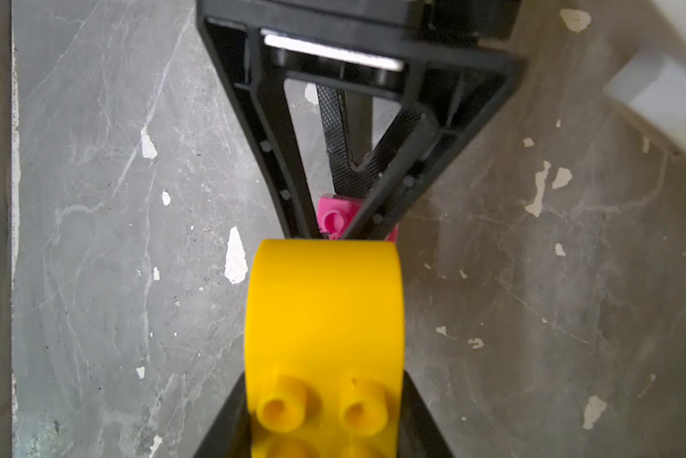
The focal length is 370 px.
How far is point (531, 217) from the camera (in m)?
0.17
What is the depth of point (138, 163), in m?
0.19
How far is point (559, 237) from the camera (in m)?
0.17
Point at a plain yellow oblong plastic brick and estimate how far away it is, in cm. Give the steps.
Pixel: (325, 290)
Edges: (245, 366), (403, 371)
Size in the image = sqrt((403 - 245)**2 + (371 - 366)**2) = 158 px
Physical size ~ 3.2 cm
Depth = focal length * physical size / size in the image = 370 * 3.2 / 158 = 7.5 cm
